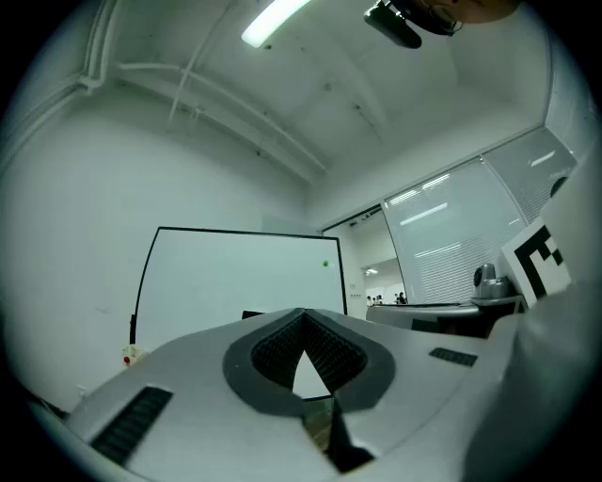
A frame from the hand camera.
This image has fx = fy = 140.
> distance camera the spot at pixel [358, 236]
It's roughly 3.34 m from the lens.
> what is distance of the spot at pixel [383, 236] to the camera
Maybe 2.91 m.
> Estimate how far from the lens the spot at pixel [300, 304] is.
It's roughly 0.67 m from the lens.
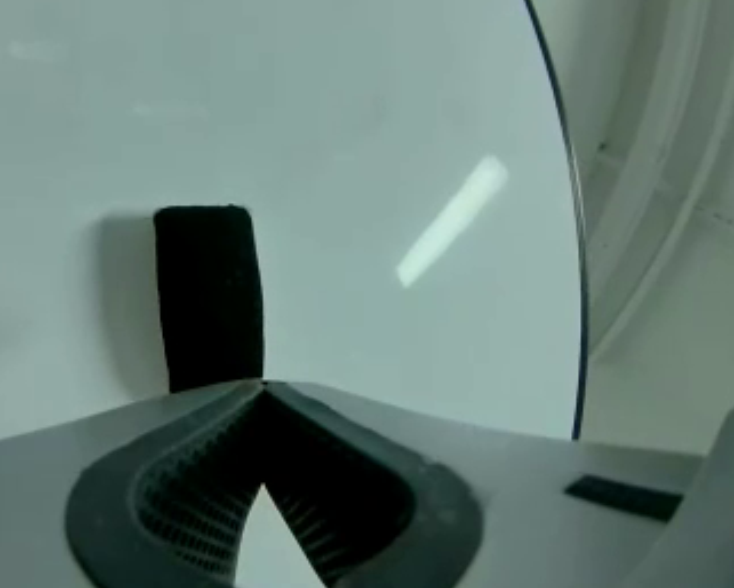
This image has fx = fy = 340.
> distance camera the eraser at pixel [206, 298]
It's roughly 0.16 m from the lens.
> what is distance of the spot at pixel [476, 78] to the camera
Maybe 0.31 m.
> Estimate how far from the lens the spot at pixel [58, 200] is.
It's roughly 0.13 m from the lens.
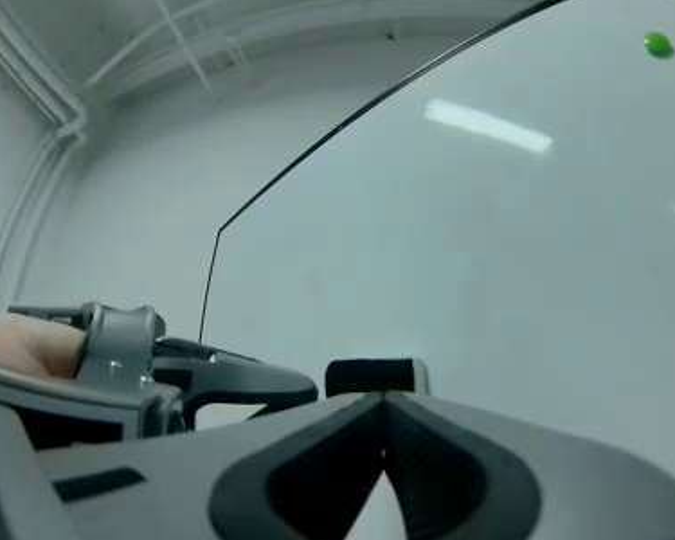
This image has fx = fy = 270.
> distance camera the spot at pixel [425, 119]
It's roughly 0.32 m from the lens.
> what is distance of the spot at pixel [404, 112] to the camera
Maybe 0.36 m.
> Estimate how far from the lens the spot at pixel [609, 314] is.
It's roughly 0.13 m from the lens.
